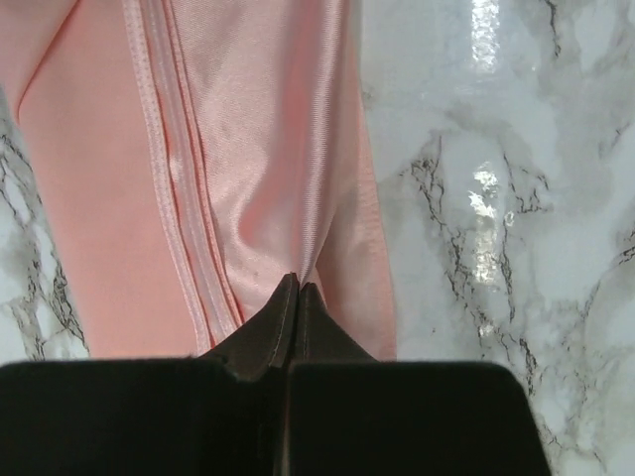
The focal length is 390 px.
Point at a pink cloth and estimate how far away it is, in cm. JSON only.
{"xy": [194, 129], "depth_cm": 17.4}
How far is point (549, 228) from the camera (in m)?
0.17
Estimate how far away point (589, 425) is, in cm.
18.6
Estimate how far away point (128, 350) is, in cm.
20.2
